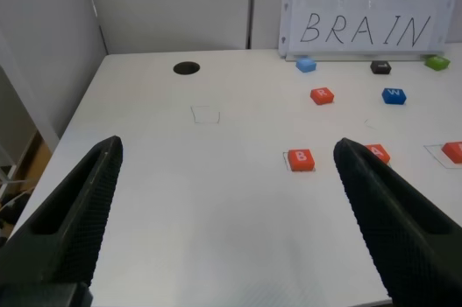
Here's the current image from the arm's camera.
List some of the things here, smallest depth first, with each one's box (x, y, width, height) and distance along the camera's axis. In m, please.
- red letter block: [288, 150, 27, 21]; 0.394 m
- red letter block: [366, 144, 24, 20]; 0.403 m
- blue letter block: [382, 88, 25, 17]; 0.495 m
- red letter block: [310, 87, 24, 18]; 0.502 m
- black letter block: [371, 61, 21, 13]; 0.566 m
- green letter block: [425, 56, 26, 15]; 0.572 m
- blue letter block: [296, 58, 20, 15]; 0.583 m
- small whiteboard: [279, 0, 176, 59]; 0.600 m

